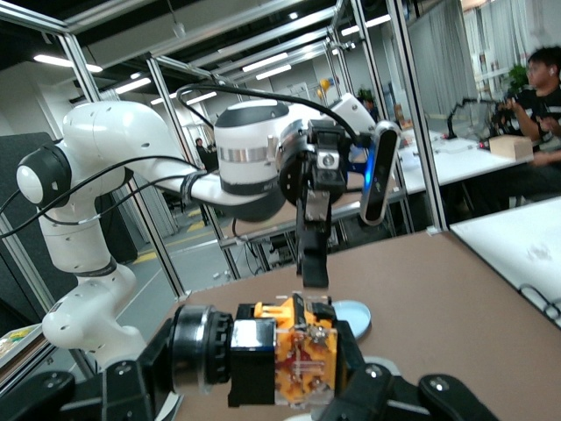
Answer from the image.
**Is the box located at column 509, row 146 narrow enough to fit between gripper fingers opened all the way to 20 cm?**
Yes.

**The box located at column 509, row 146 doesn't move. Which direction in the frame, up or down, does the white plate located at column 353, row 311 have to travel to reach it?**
Up.

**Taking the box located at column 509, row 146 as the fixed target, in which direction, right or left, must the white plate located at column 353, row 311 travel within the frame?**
Right.

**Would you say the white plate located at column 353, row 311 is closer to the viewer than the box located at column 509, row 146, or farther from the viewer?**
Closer.

